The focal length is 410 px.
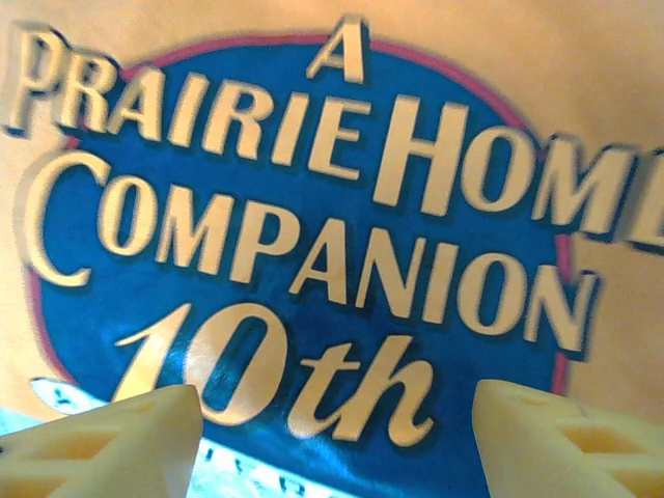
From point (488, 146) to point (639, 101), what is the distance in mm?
38

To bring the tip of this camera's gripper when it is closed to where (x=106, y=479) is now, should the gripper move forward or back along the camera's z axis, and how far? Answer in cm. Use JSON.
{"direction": "back", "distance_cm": 3.5}

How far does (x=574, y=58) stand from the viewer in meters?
0.10

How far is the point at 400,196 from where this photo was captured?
11.3 centimetres

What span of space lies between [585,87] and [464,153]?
3.4 centimetres

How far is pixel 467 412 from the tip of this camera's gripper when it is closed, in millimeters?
41

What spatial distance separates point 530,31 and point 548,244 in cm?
5.7

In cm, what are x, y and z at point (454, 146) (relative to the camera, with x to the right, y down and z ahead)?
(3.3, -2.8, 11.1)

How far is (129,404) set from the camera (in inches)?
3.18

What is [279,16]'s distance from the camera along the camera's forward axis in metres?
0.12

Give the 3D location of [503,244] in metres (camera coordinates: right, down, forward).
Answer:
(0.046, -0.001, 0.110)

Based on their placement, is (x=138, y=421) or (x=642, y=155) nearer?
(x=138, y=421)

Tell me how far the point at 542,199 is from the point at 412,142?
0.125 feet

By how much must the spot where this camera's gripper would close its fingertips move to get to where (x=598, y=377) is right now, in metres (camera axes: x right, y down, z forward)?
(0.070, -0.001, 0.014)

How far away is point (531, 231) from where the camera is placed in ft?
0.36

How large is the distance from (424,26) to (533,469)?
0.11 meters

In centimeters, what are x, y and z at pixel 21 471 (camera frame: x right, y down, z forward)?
(-4.6, 3.2, 5.9)

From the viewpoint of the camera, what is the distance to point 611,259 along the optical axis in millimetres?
106

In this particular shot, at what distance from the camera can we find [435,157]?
0.11m

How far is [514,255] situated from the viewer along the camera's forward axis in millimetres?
110

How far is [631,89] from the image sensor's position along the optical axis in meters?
0.10

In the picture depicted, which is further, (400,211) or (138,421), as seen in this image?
(400,211)

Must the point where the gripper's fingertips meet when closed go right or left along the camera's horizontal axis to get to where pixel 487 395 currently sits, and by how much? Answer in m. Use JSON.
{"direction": "right", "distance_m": 0.032}

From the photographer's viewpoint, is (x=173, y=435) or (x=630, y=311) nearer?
(x=173, y=435)
